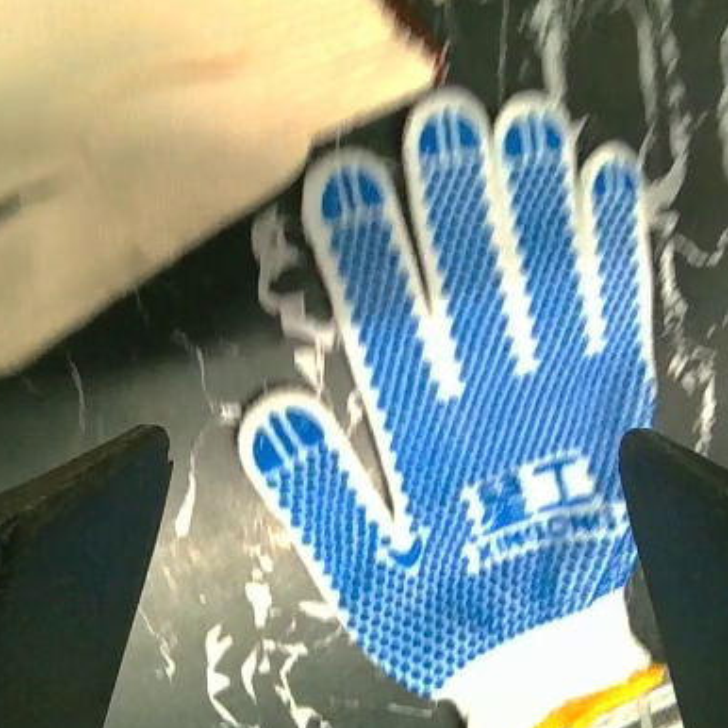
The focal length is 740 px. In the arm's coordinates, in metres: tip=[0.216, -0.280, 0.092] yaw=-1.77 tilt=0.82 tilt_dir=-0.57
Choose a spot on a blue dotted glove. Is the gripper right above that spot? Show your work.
Blue dotted glove: at (493, 321)
Spot straight below the gripper: (303, 384)
Offset right in the image ≈ 0.060 m
Offset up in the image ≈ 0.017 m
Image right, in the arm's axes = (cos(yaw), sin(yaw)) = (cos(-1.77), sin(-1.77)) = (-0.198, -0.980)
Image up, in the arm's axes = (-sin(yaw), cos(yaw)) = (0.980, -0.198)
Move = offset right · image right + offset up · image up = 0.060 · (-0.198, -0.980) + 0.017 · (0.980, -0.198) = (0.005, -0.062) m
Target = tip + move = (0.216, -0.280) + (0.005, -0.062) = (0.221, -0.342) m
Length of the move = √(0.005² + (-0.062)²) = 0.062 m
Lined up (within 0.02 m)? 0.062 ≥ 0.02, so no
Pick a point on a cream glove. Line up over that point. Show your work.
Cream glove: at (61, 82)
Spot straight below the gripper: (303, 384)
Offset right in the image ≈ -0.063 m
Offset up in the image ≈ 0.080 m
Image right, in the arm's axes = (cos(yaw), sin(yaw)) = (cos(-1.77), sin(-1.77)) = (-0.198, -0.980)
Image up, in the arm's axes = (-sin(yaw), cos(yaw)) = (0.980, -0.198)
Move = offset right · image right + offset up · image up = -0.063 · (-0.198, -0.980) + 0.080 · (0.980, -0.198) = (0.091, 0.046) m
Target = tip + move = (0.216, -0.280) + (0.091, 0.046) = (0.307, -0.234) m
Length of the move = √(0.091² + 0.046²) = 0.102 m
Lined up to begin with (within 0.02 m)? 0.102 ≥ 0.02, so no
